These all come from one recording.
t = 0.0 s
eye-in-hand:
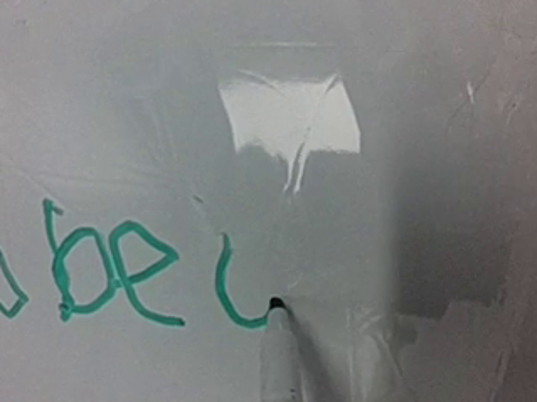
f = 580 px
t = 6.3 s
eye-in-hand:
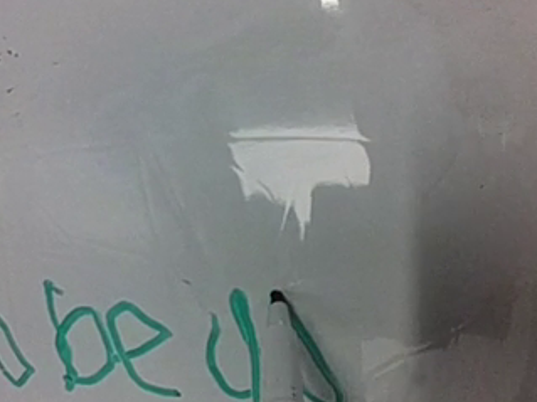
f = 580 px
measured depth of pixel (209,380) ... 146 millimeters.
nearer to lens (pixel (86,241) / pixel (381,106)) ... Pixel (381,106).
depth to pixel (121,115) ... 133 millimeters.
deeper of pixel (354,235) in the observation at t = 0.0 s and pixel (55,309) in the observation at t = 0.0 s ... Pixel (55,309) in the observation at t = 0.0 s.
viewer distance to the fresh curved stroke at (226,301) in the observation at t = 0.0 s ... 140 millimeters.
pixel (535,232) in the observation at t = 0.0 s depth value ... 118 millimeters.
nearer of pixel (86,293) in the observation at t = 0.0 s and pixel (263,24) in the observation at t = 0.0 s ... Pixel (263,24) in the observation at t = 0.0 s.
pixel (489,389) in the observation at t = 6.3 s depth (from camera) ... 128 millimeters.
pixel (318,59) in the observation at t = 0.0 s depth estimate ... 118 millimeters.
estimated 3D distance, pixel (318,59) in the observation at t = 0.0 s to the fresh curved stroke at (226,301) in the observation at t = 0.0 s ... 62 millimeters.
